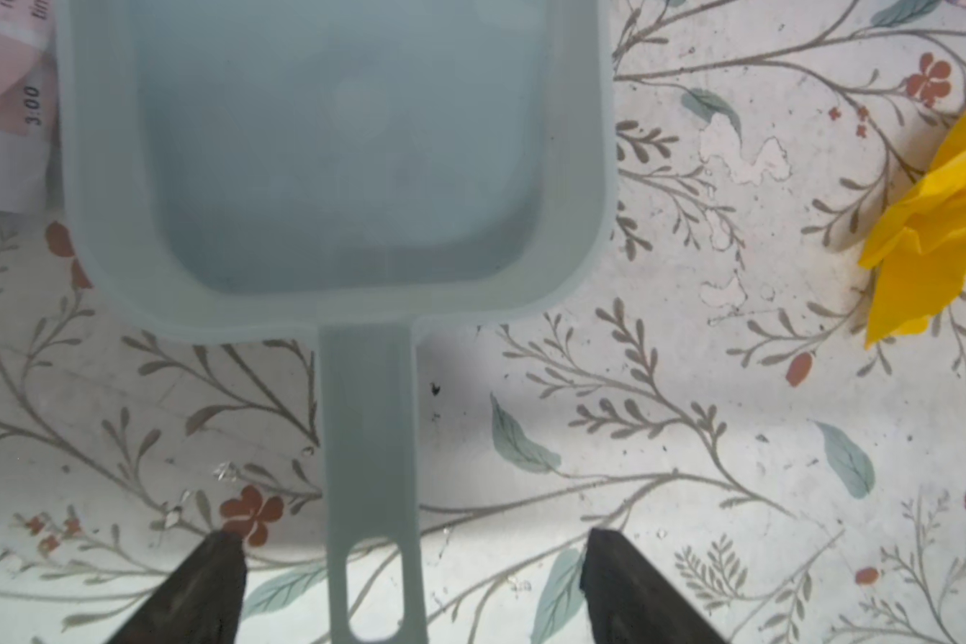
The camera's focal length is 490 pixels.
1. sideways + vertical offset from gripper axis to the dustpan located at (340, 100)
left: 0.7 inches, up: 2.8 inches
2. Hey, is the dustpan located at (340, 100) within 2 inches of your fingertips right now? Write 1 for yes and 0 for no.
0
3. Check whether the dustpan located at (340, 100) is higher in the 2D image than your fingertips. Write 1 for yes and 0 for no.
1
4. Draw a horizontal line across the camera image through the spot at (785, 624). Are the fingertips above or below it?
above
